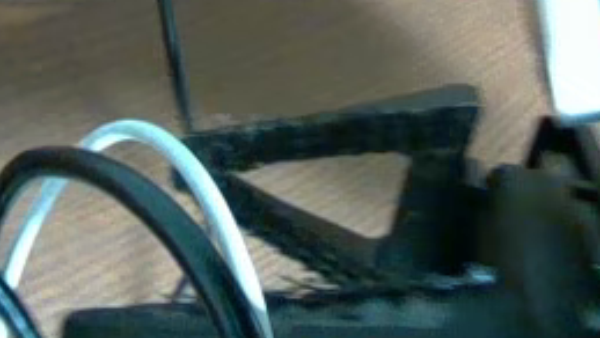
Query: Which would the camera see as farther away: the spot at 527,239 or the spot at 230,21?
Result: The spot at 230,21
Query: In this picture, how far from the camera is the spot at 522,84 (mm)? Roughly is fine.
Result: About 494 mm
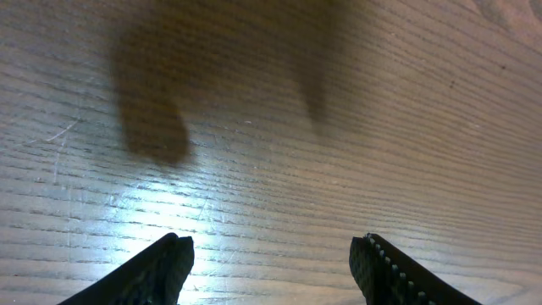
Query: Which would the camera see as farther away: the spot at 441,247 or the spot at 246,81?
Result: The spot at 441,247
Query: In this picture, how far from the camera is the spot at 186,63 (mm)? Roughly is fine.
Result: About 106 mm
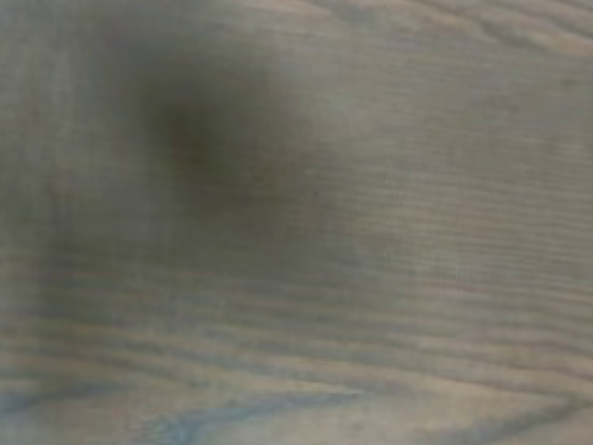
Query: Which would the camera see as farther away: the spot at 273,426 or the spot at 454,183?
Result: The spot at 454,183
Query: In this picture, how far from the camera is the spot at 84,205 (mm)? Roughly is fine.
Result: About 291 mm
